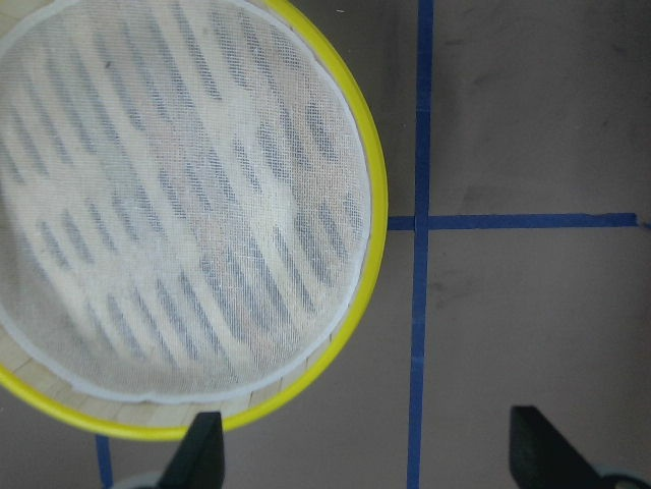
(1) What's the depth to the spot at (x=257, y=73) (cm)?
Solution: 23.3 centimetres
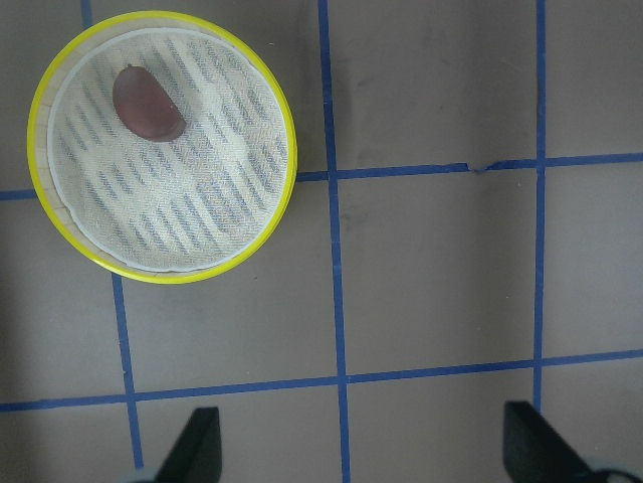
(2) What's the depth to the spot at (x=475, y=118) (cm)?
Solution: 51.2 centimetres
